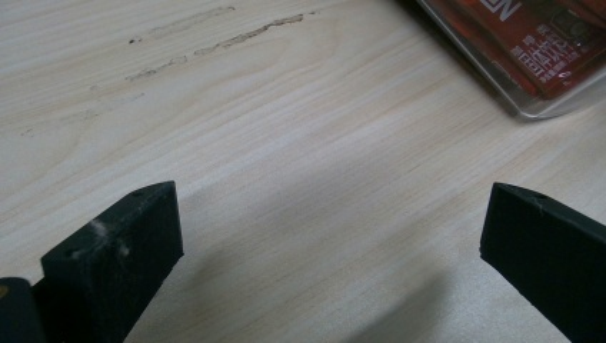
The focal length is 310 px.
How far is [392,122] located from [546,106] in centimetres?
6.1

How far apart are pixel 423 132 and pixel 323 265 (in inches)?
2.81

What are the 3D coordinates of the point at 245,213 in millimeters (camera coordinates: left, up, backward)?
(21, -15, -113)

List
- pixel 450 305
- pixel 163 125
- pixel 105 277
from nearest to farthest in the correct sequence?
pixel 105 277, pixel 450 305, pixel 163 125

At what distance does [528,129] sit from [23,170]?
0.681 ft

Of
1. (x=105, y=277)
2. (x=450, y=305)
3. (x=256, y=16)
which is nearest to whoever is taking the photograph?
(x=105, y=277)

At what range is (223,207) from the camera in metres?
0.114

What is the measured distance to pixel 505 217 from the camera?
7.8 centimetres

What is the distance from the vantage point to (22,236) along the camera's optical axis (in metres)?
0.107

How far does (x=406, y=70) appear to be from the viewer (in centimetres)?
14.9

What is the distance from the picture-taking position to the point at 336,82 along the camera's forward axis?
144 millimetres

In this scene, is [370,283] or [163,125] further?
[163,125]

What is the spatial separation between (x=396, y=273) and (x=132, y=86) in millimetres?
135

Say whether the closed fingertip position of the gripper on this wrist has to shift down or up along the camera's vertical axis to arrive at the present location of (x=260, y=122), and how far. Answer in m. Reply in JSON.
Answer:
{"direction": "up", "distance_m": 0.029}

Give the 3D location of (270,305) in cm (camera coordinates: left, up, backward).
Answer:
(1.0, -4.3, -10.0)

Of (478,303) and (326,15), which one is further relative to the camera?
(326,15)

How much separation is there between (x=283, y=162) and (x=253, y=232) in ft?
0.099

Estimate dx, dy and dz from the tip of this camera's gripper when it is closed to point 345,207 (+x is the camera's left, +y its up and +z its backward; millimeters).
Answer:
(-6, -6, -2)

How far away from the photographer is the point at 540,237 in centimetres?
7.0

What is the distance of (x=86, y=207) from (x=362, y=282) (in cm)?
10.2

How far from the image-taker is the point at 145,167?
12.0 cm

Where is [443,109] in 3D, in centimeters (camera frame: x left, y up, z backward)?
(-6.3, 2.8, -13.9)

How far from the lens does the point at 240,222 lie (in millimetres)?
112

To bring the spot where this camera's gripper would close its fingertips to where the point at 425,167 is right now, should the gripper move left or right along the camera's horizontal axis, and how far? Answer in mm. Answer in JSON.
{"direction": "right", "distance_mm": 40}

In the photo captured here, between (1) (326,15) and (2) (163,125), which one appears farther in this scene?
(1) (326,15)

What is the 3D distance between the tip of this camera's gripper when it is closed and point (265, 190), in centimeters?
2.4

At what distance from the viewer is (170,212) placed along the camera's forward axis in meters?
0.079
